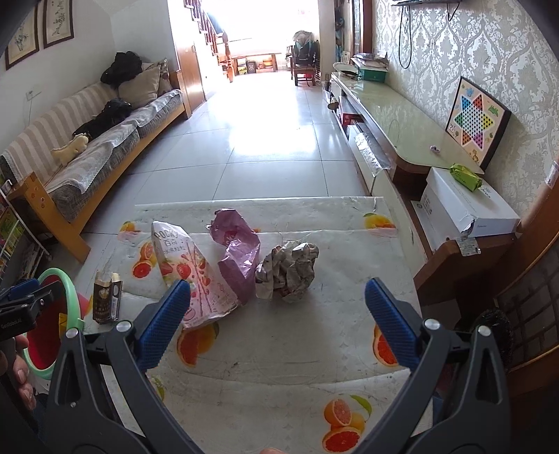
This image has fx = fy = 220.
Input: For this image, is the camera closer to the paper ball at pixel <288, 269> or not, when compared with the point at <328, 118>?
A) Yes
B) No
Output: A) Yes
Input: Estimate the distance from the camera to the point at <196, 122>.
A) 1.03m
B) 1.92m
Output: B) 1.92m
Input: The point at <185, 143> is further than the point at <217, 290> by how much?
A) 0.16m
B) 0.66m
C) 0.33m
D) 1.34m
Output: D) 1.34m
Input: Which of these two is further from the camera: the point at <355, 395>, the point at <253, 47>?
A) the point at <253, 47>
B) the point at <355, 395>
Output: A) the point at <253, 47>
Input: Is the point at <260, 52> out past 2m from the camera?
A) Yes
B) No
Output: A) Yes
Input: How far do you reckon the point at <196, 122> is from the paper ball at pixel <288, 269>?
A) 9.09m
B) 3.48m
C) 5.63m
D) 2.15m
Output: D) 2.15m
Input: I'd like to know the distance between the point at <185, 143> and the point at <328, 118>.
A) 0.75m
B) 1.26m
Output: B) 1.26m
